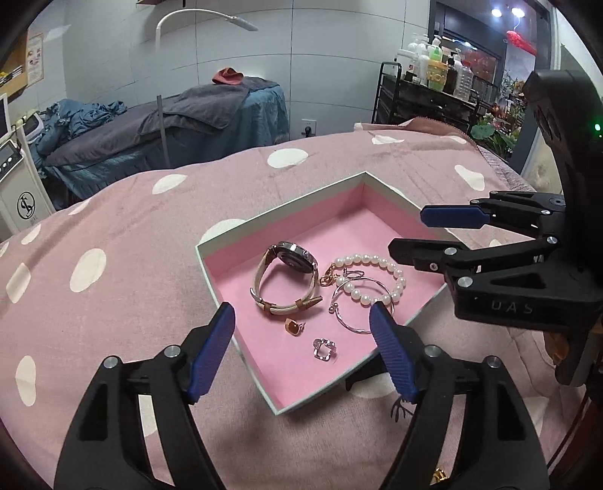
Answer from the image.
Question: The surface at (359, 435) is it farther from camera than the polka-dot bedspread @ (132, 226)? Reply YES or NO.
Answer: NO

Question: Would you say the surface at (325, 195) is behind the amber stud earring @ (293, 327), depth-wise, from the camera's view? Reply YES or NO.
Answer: YES

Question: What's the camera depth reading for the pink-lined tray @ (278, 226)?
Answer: Approximately 8.9 inches

